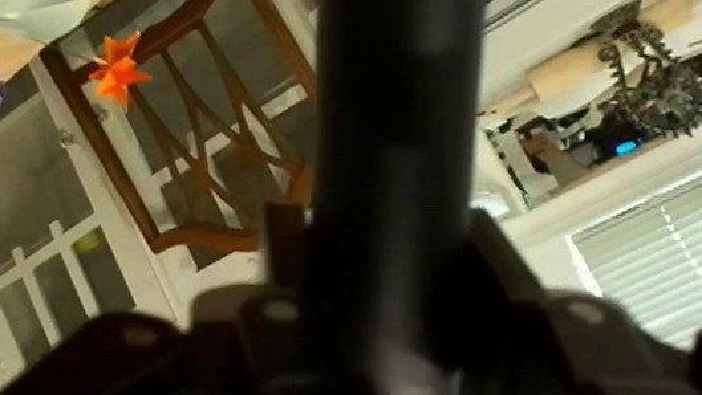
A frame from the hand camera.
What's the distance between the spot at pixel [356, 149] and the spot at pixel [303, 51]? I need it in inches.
Roughly 61 inches.

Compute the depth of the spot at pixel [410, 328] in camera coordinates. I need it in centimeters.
Roughly 15 centimeters.

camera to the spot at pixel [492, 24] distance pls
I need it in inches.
Roughly 65 inches.

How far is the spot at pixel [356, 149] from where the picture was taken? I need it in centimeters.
Roughly 14 centimeters.

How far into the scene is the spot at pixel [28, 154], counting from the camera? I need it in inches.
Roughly 88 inches.

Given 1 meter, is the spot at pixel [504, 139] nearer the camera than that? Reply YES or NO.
NO.

